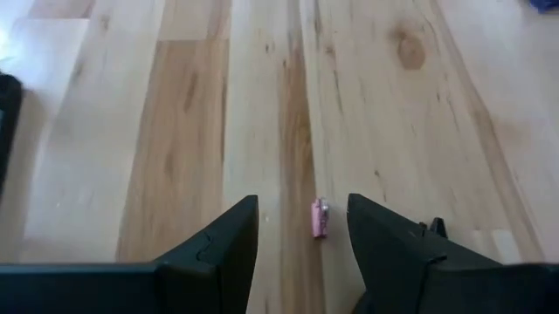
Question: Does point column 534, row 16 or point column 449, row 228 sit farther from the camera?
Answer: point column 534, row 16

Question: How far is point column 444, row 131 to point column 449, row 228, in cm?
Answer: 5.2

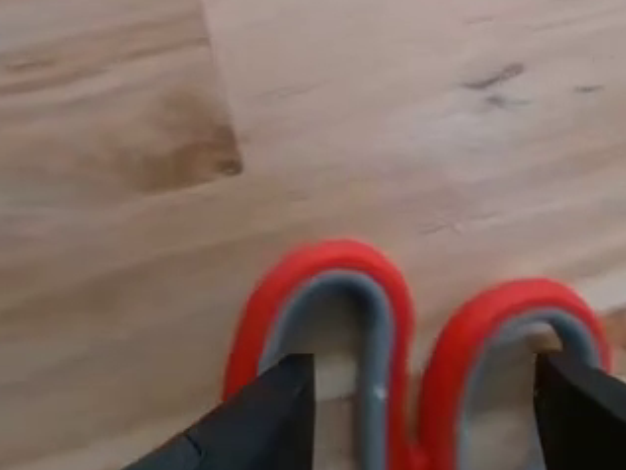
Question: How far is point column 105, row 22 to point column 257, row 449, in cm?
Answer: 7.4

